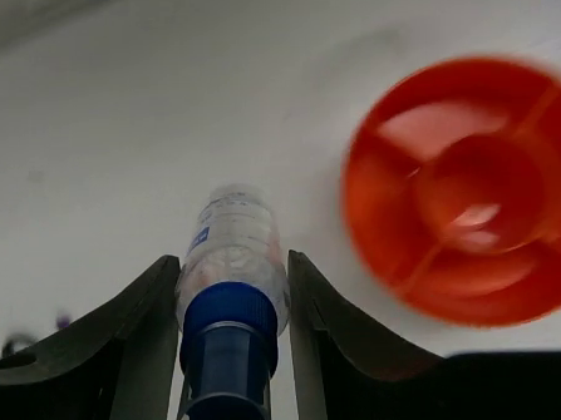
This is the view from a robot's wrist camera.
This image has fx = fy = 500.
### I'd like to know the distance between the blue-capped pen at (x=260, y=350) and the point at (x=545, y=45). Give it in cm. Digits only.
can't see any blue-capped pen

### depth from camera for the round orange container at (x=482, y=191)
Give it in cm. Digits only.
26.8

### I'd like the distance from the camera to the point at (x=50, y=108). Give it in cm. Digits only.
42.4

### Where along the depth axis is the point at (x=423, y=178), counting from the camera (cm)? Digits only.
27.1

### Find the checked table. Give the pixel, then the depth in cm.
not in this picture

